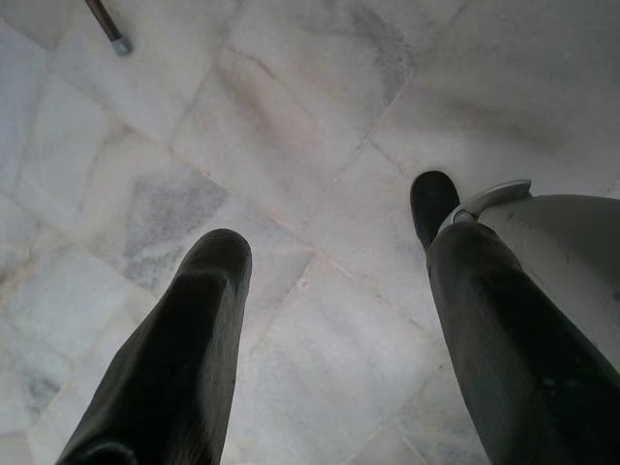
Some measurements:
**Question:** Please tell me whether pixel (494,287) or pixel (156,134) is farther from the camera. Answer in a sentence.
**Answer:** Pixel (156,134) sits farther back.

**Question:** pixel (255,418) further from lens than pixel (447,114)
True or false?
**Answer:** True

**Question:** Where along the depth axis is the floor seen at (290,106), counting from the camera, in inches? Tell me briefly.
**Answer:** Estimated at 23.7 inches.

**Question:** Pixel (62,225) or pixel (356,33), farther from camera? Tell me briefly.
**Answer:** Pixel (62,225), I'd say.

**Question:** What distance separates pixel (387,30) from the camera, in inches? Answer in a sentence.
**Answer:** The camera is 22.3 inches from pixel (387,30).

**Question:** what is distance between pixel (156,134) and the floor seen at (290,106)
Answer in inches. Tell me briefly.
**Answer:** 9.0 inches

